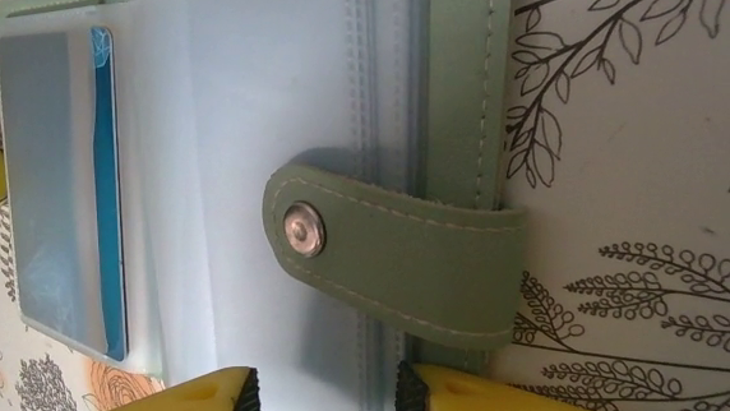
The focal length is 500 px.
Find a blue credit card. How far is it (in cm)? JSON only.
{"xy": [105, 146], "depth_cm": 12.2}
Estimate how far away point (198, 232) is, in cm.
10.8
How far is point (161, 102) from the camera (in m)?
0.105
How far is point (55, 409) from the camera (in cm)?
19.0
